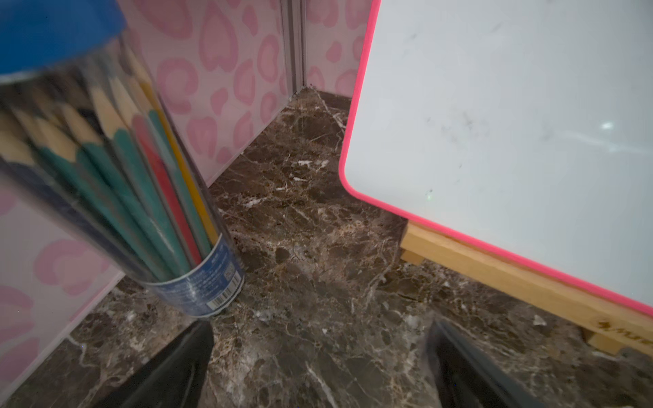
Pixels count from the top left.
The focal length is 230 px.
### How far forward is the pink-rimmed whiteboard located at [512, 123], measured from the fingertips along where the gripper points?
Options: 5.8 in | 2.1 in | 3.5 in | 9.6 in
3.5 in

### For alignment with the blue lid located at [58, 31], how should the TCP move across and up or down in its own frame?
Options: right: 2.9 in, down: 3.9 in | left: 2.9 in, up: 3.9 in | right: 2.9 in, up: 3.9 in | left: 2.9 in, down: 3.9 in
left: 2.9 in, up: 3.9 in

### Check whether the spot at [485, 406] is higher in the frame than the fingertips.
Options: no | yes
no

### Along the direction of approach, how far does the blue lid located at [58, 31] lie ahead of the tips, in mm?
17 mm

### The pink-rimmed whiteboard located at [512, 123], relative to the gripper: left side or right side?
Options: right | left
right

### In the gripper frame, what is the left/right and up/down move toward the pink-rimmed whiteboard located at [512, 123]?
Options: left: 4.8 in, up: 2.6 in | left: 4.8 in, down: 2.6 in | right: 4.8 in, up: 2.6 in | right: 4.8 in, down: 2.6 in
right: 4.8 in, up: 2.6 in

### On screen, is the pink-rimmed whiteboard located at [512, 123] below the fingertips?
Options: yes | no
no

